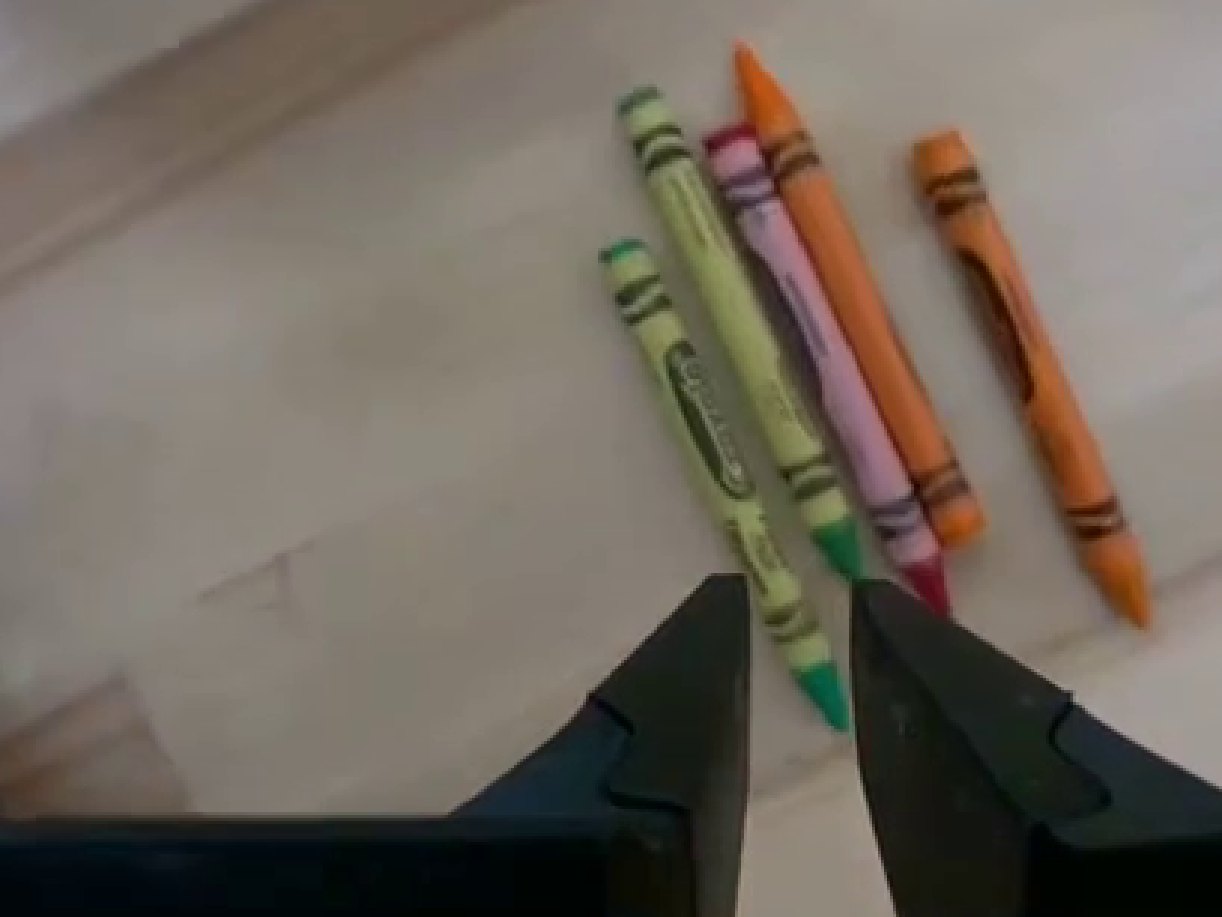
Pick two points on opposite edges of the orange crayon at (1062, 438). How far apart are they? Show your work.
Physical span ≈ 9.2 cm
Endpoints: (932, 140), (1143, 624)
Span in pixels = √((1143 - 932)² + (624 - 140)²) = 528 px
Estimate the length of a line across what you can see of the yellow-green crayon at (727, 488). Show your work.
Physical span ≈ 9.3 cm
Endpoints: (619, 246), (834, 726)
Span in pixels = √((834 - 619)² + (726 - 246)²) = 526 px
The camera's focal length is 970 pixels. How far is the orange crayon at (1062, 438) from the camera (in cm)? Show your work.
Distance = focal length · physical span / span in pixels = 970 · 9.2 / 528 = 16.9 cm
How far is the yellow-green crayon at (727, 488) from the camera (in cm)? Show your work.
Distance = focal length · physical span / span in pixels = 970 · 9.3 / 526 = 17.2 cm
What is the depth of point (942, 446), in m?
0.167
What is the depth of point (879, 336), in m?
0.165
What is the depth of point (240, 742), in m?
0.177
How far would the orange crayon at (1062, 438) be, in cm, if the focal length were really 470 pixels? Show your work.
Distance = focal length · physical span / span in pixels = 470 · 9.2 / 528 = 8.2 cm
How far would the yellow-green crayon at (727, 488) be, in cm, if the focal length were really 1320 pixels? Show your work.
Distance = focal length · physical span / span in pixels = 1320 · 9.3 / 526 = 23.3 cm
